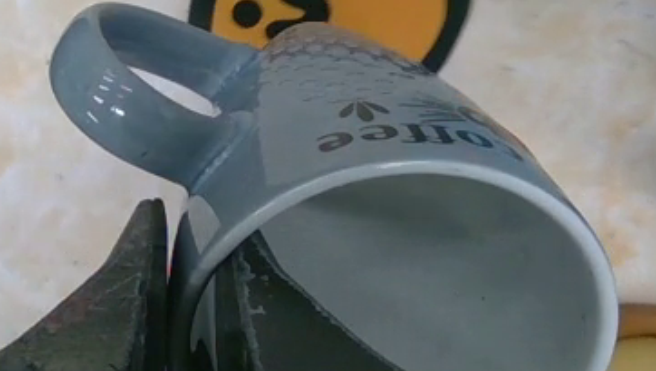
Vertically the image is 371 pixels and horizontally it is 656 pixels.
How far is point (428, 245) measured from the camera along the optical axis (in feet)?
0.52

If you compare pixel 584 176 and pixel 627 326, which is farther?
pixel 627 326

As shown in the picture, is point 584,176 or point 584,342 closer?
point 584,342

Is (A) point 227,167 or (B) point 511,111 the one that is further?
(B) point 511,111

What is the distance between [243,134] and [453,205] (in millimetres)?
47

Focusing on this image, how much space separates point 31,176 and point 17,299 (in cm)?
5.1

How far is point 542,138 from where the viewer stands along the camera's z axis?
28.9cm

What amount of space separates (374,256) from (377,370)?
8.0cm

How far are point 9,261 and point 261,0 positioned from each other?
0.13 metres

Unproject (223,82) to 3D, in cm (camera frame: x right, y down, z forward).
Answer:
(-2.2, -2.1, 16.0)

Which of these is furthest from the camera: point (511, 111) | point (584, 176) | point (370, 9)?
point (584, 176)

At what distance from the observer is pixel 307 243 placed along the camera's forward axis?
160 millimetres

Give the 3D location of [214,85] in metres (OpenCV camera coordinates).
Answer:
(-0.024, -0.021, 0.161)

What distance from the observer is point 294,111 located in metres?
0.13

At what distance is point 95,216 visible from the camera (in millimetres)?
265

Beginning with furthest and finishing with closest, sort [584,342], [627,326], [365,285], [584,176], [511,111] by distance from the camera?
1. [627,326]
2. [584,176]
3. [511,111]
4. [365,285]
5. [584,342]

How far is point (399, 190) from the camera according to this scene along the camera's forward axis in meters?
0.16

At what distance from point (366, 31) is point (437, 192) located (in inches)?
4.25

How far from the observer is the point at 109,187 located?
0.26 meters

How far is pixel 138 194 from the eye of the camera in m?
0.26

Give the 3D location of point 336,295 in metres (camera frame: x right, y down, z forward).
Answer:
(0.001, 0.021, 0.158)

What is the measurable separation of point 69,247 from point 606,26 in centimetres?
19.8

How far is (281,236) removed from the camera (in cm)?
15.8
